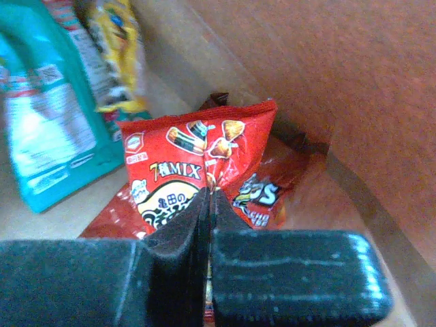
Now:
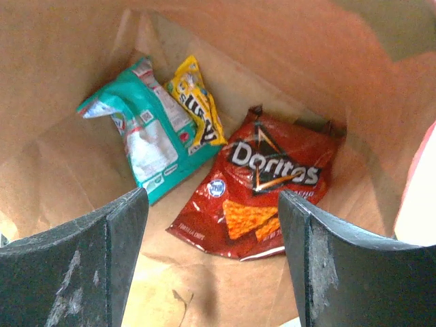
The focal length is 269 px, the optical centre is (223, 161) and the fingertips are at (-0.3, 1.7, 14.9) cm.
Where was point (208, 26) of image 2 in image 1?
out of view
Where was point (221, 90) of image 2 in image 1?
[176, 57]
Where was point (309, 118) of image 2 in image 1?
[282, 124]
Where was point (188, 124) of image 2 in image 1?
[119, 96]
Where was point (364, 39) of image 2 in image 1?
out of view
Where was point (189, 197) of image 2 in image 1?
[105, 202]
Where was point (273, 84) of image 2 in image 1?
[249, 69]
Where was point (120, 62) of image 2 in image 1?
out of view
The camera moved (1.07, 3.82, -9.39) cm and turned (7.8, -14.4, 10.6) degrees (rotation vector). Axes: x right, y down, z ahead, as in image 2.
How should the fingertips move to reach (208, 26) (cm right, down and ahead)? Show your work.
Match in image 1: out of view, so can't triangulate
Depth ≈ 30.1 cm
Right of the camera = (x - centre x) × depth / focal length = (208 - 223) × 30.1 / 269 = -1.7 cm
Down from the camera = (y - centre y) × depth / focal length = (26 - 161) × 30.1 / 269 = -15.1 cm
Offset = (right, down, depth) - fingertips = (-1.7, -15.1, 30.1) - (-0.3, 1.7, 14.9) = (-1.4, -16.8, 15.2) cm
Between the fingers? no
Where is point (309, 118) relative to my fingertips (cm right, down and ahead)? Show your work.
Match in image 1: (282, 124)
Lens distortion: small
Corrected for the turn = (282, 124) rotated by (-7.8, 14.4, -10.6) degrees = (352, 142)
Parallax in x = 352 - 309 = 43 px
Pixels from centre = 352 - 223 = 129 px
Depth = (focal length × move right - pixels from centre × move ahead) / parallax = (269 × 1.07 - 129 × (-9.39)) / 43 = (287.83 - (-1211.31)) / 43 = 1499.14 / 43 = 34.9 cm
Right of the camera ≈ 11.3 cm
Down from the camera ≈ -5.7 cm
Offset = (right, down, depth) - fingertips = (11.3, -5.7, 34.9) - (-0.3, 1.7, 14.9) = (11.6, -7.4, 20.0) cm
Between the fingers? no
